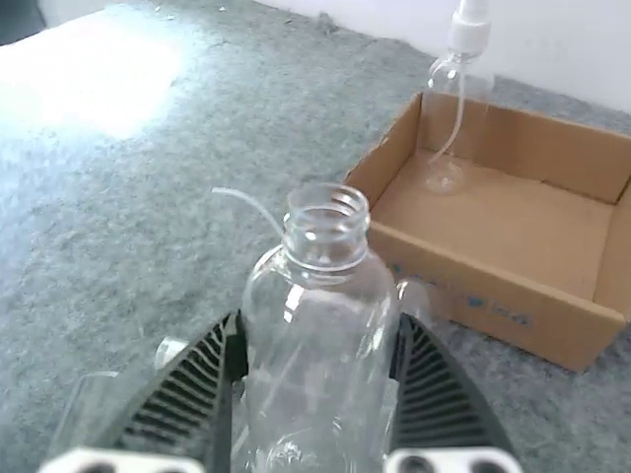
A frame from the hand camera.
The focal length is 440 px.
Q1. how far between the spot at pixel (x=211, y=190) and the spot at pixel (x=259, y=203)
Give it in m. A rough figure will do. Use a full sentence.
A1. As the crow flies, the spot at pixel (x=211, y=190) to the spot at pixel (x=259, y=203) is 0.05m.

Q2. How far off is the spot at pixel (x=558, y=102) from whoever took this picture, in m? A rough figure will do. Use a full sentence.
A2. The distance from the camera to the spot at pixel (x=558, y=102) is 0.51m.

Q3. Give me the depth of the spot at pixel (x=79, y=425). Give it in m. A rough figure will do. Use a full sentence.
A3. The photo places the spot at pixel (x=79, y=425) at a depth of 0.25m.

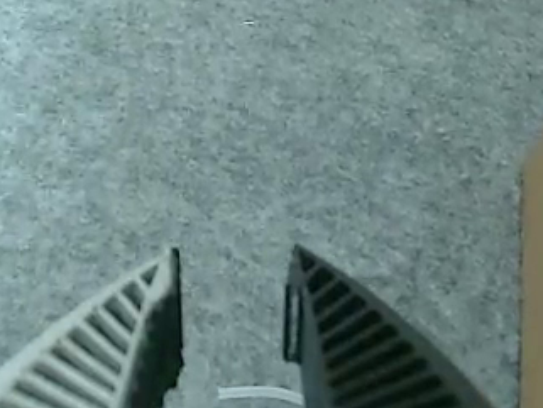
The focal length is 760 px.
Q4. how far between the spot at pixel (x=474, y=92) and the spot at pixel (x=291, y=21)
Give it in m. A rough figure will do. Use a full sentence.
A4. As the crow flies, the spot at pixel (x=474, y=92) to the spot at pixel (x=291, y=21) is 0.08m.

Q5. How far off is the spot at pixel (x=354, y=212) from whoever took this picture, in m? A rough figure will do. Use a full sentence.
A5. The distance from the camera to the spot at pixel (x=354, y=212) is 0.28m.

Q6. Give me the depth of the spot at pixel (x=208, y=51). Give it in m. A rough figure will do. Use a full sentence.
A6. The photo places the spot at pixel (x=208, y=51) at a depth of 0.30m.

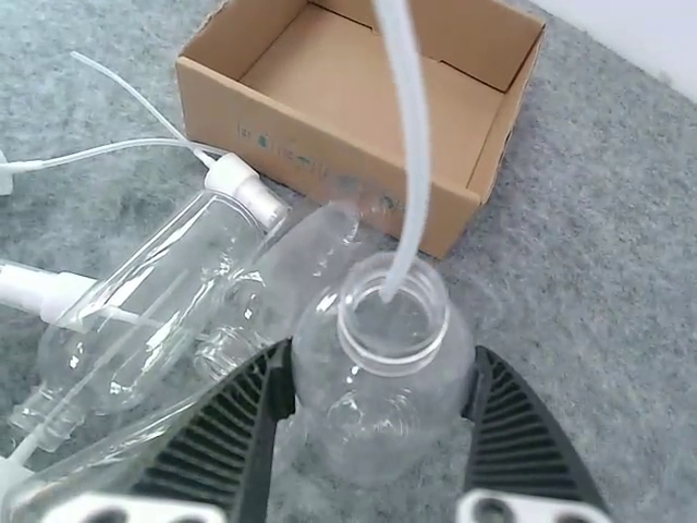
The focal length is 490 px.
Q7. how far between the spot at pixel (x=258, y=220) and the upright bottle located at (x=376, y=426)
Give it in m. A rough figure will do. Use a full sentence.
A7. As the crow flies, the spot at pixel (x=258, y=220) to the upright bottle located at (x=376, y=426) is 0.14m.

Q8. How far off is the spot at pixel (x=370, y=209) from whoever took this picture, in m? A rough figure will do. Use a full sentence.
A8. The distance from the camera to the spot at pixel (x=370, y=209) is 0.24m.

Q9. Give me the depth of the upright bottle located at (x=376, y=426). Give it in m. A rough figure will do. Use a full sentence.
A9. The photo places the upright bottle located at (x=376, y=426) at a depth of 0.12m.

